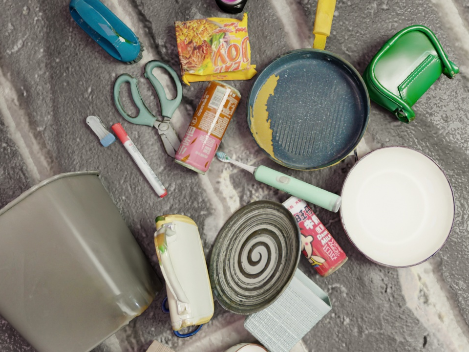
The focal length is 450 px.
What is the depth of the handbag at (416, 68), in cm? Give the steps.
Edge pixels: (436, 36), (373, 101)
Actual size across the view ≈ 14.7 cm
Size in pixels = √((436 − 373)² + (101 − 36)²) = 91 px
Depth = focal length × actual size / size in pixels = 450 × 14.7 / 91 = 72.7 cm
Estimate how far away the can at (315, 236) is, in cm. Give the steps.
Edge pixels: (285, 201), (336, 270)
Actual size across the view ≈ 13.8 cm
Size in pixels = √((336 − 285)² + (270 − 201)²) = 86 px
Depth = focal length × actual size / size in pixels = 450 × 13.8 / 86 = 72.2 cm
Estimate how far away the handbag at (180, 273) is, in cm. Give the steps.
Edge pixels: (172, 214), (195, 325)
Actual size across the view ≈ 16.5 cm
Size in pixels = √((195 − 172)² + (325 − 214)²) = 113 px
Depth = focal length × actual size / size in pixels = 450 × 16.5 / 113 = 65.7 cm
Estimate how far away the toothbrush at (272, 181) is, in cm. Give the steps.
Edge pixels: (215, 154), (340, 205)
Actual size across the view ≈ 21.3 cm
Size in pixels = √((340 − 215)² + (205 − 154)²) = 135 px
Depth = focal length × actual size / size in pixels = 450 × 21.3 / 135 = 71.0 cm
